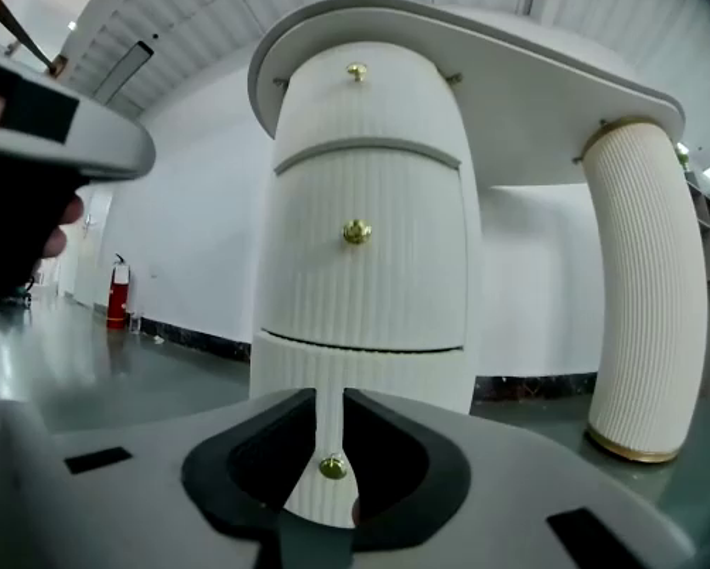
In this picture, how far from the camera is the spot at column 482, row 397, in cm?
65.0 cm
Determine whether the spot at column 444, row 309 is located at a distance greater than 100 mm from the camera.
yes
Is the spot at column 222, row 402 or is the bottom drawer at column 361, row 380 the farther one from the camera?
the spot at column 222, row 402
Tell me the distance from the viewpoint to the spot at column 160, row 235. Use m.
1.002 m
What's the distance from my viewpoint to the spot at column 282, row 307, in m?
0.224 m
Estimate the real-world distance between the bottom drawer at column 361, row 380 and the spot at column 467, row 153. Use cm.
34.1 cm
